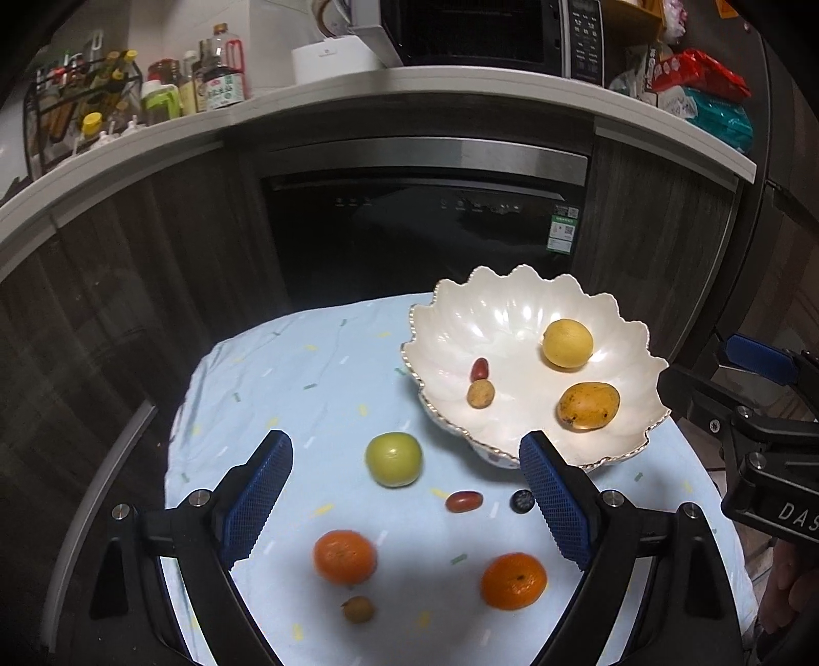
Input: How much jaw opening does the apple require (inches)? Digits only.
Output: 1.9
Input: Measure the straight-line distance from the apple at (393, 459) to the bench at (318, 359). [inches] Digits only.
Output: 7.2
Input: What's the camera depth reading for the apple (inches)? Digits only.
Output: 9.3
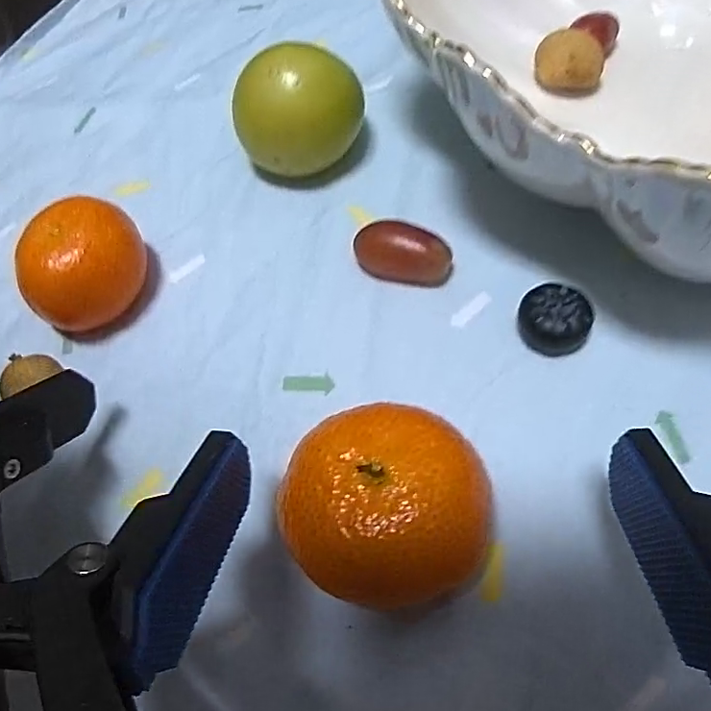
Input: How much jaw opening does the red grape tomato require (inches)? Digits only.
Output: 0.7
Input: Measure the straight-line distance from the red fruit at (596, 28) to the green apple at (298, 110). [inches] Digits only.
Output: 5.4
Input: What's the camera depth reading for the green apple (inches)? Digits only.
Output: 7.4
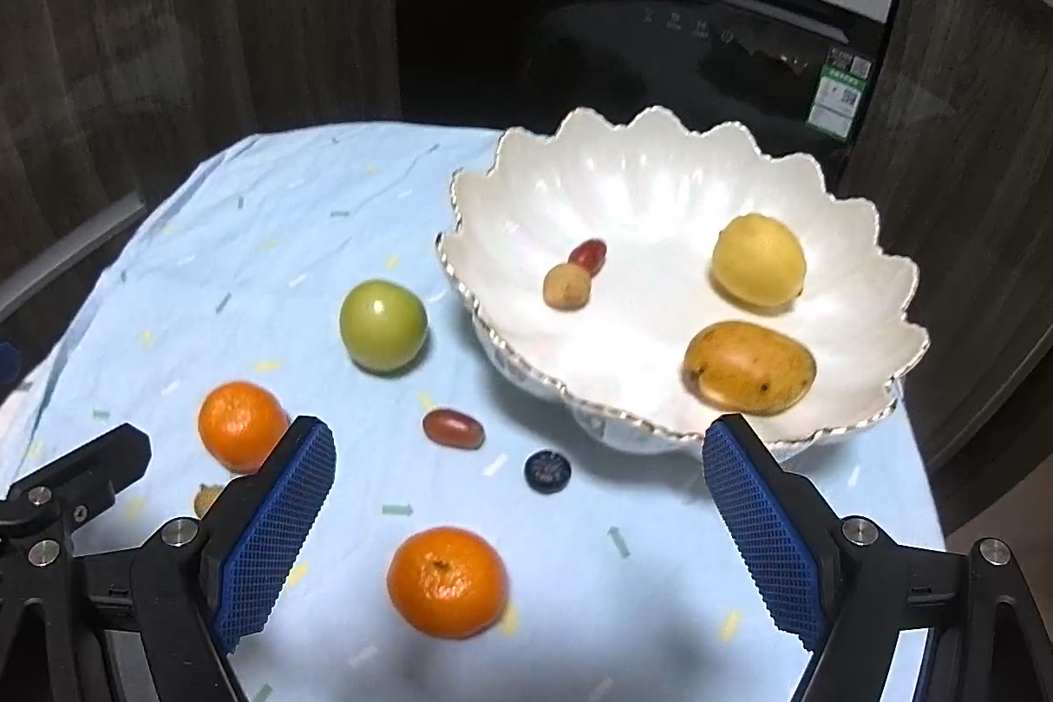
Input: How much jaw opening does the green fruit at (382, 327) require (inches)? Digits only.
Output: 1.9
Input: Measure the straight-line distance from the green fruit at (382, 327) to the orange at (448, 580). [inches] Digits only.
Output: 5.3
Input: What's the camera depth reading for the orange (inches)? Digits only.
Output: 6.8
